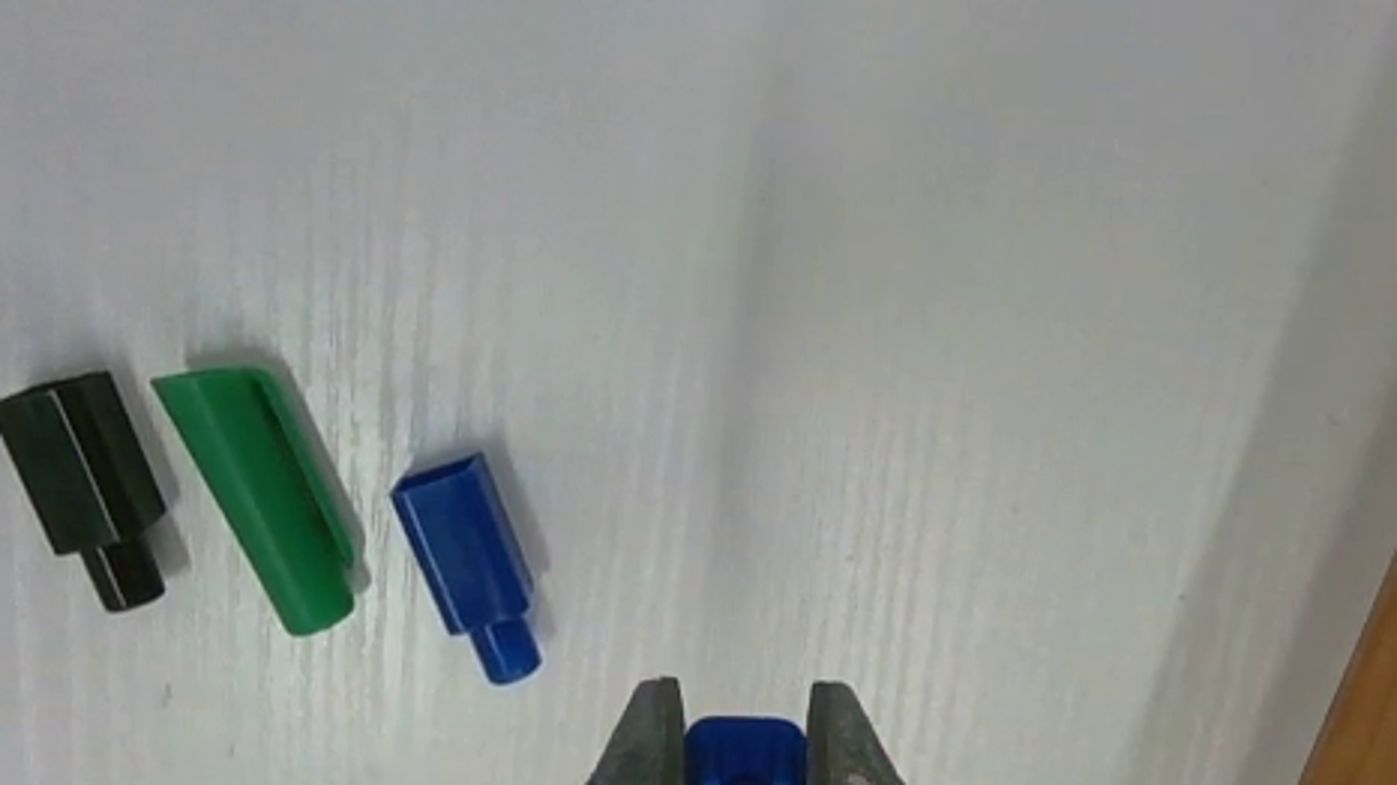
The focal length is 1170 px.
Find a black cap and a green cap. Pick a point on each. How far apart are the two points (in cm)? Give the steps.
Black cap: at (70, 438), depth ≈ 15.9 cm
Green cap: at (244, 435), depth ≈ 16.3 cm
Gap across the image ≈ 2.3 cm
Depth gap = 16.3 − 15.9 = 0.4 cm
Straight-line distance = √(gap across the image² + depth gap²) = √(2.3² + 0.4²) = 2.3 cm
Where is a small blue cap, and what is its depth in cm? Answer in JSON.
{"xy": [741, 759], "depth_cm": 12.4}
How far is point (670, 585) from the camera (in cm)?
18.5
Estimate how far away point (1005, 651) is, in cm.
19.3
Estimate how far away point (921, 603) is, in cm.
18.9
